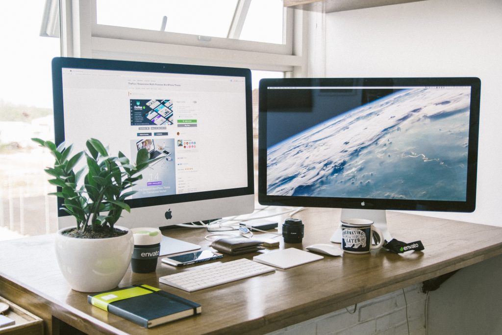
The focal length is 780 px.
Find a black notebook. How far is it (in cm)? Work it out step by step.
Position in the image: (144, 305)
Edges: (87, 298), (201, 311)
Size in the image = sqrt((201 - 87)**2 + (311 - 298)**2) = 115 px
Actual size ~ 22.2 cm
Depth = focal length * actual size / size in the image = 780 * 22.2 / 115 = 150.6 cm
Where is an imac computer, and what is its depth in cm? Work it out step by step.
Position in the image: (369, 144)
Edges: (259, 144), (476, 145)
Size in the image = sqrt((476 - 259)**2 + (145 - 144)**2) = 217 px
Actual size ~ 57.3 cm
Depth = focal length * actual size / size in the image = 780 * 57.3 / 217 = 206.0 cm
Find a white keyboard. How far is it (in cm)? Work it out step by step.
Position in the image: (214, 274)
Edges: (161, 282), (272, 267)
Size in the image = sqrt((272 - 161)**2 + (282 - 267)**2) = 112 px
Actual size ~ 24.9 cm
Depth = focal length * actual size / size in the image = 780 * 24.9 / 112 = 173.4 cm
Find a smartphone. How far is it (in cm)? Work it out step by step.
Position in the image: (191, 258)
Edges: (162, 262), (222, 254)
Size in the image = sqrt((222 - 162)**2 + (262 - 254)**2) = 61 px
Actual size ~ 14.4 cm
Depth = focal length * actual size / size in the image = 780 * 14.4 / 61 = 184.1 cm
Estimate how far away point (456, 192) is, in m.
2.040
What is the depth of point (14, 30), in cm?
222.4
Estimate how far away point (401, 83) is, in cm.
205.8
